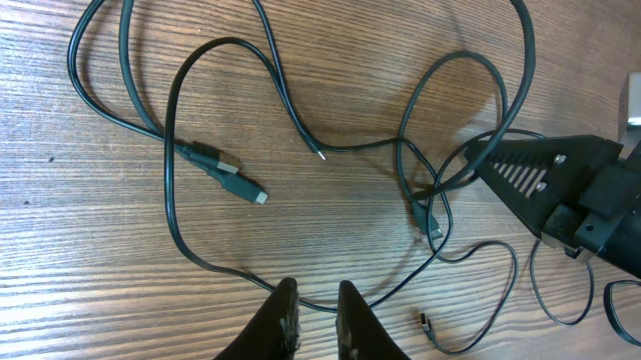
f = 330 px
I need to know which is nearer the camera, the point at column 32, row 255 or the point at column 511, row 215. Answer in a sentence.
Of the point at column 32, row 255 and the point at column 511, row 215, nearest the camera position is the point at column 32, row 255.
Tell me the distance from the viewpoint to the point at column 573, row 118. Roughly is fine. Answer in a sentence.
The range from the camera to the point at column 573, row 118 is 33 cm.
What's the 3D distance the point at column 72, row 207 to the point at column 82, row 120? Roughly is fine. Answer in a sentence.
The 3D distance between the point at column 72, row 207 and the point at column 82, row 120 comes to 5 cm.
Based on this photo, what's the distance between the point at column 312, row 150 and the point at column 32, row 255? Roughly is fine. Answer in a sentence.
The straight-line distance between the point at column 312, row 150 and the point at column 32, row 255 is 17 cm.
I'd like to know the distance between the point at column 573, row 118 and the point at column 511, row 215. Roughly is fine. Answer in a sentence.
Measured point to point, the point at column 573, row 118 and the point at column 511, row 215 are 12 cm apart.
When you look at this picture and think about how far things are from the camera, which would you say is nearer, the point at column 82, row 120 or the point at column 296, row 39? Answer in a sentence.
Measured from the camera, the closer of the point at column 82, row 120 and the point at column 296, row 39 is the point at column 82, row 120.
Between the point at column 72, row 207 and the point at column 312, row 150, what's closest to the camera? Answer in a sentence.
Between the point at column 72, row 207 and the point at column 312, row 150, the lens is nearest to the point at column 72, row 207.
